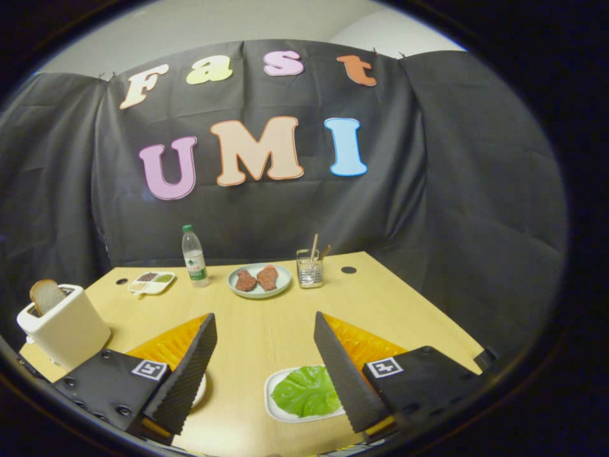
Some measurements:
i need the depth for the round plate at (261, 280)
[millimeters] Roughly is fine. Spell it out. Answer: six hundred thirty-eight millimetres
Find the distance between the spot at pixel (261, 146) and the camera. [millimeters] Roughly is fine. Spell it out. Answer: eight hundred eleven millimetres
Find the real distance, not the image one, between the round plate at (261, 280) and the upright plastic bottle at (194, 256). [millimeters] Roughly is fine. Spell it out. Answer: two hundred thirty-three millimetres
what depth is the spot at pixel (132, 185) at
[millimeters] Roughly is fine. Spell it out. Answer: seven hundred sixteen millimetres
Is the upright plastic bottle at (194, 256) at less than 1000 millimetres from the camera? True or false? Answer: true
At what distance from the camera does the spot at pixel (413, 170) appear (millimeters)? Roughly is fine. Spell it out. Answer: eight hundred ninety millimetres
